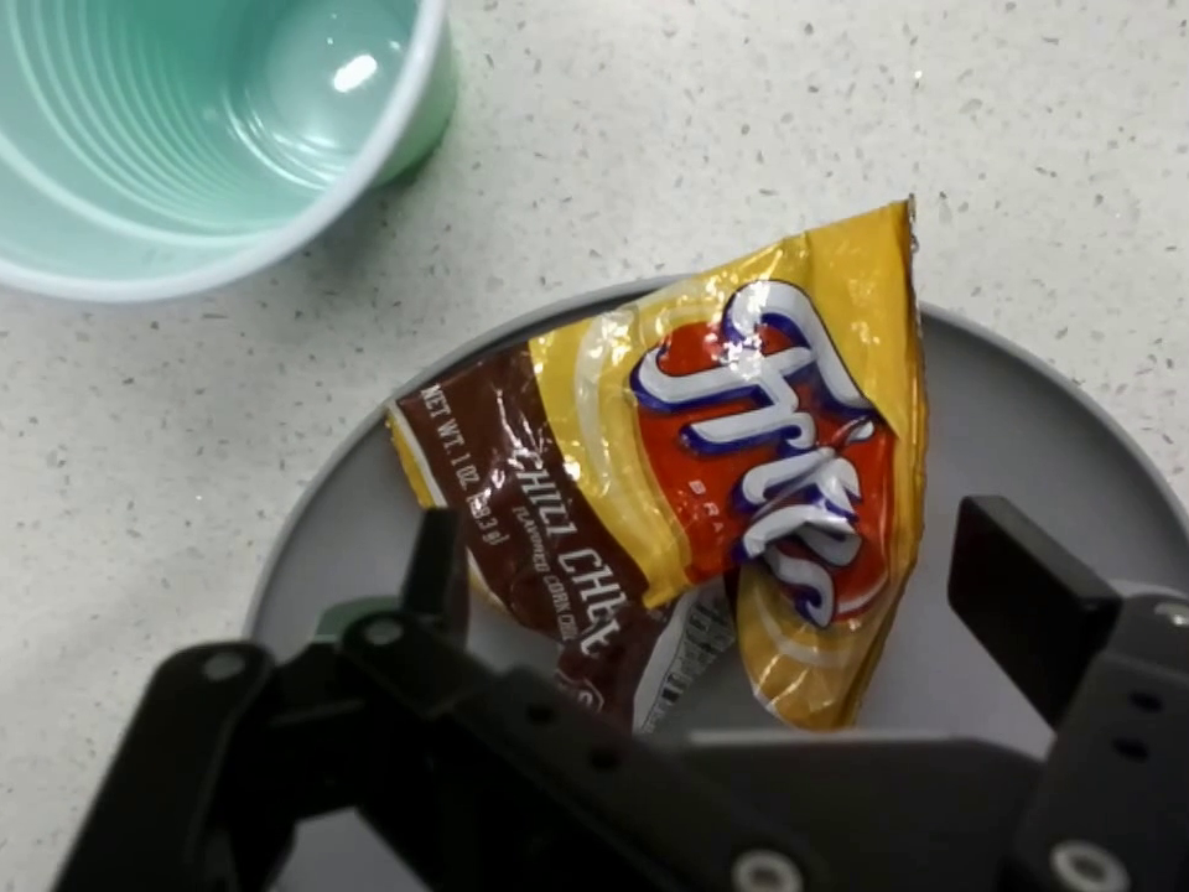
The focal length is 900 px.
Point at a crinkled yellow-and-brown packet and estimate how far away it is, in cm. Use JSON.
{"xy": [678, 444], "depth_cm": 21.1}
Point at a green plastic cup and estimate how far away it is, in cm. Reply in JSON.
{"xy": [117, 146], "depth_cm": 17.0}
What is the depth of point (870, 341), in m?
0.187
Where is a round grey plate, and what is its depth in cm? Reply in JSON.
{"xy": [1031, 447], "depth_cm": 22.8}
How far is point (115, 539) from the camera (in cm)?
25.6
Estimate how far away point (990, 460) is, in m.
0.231
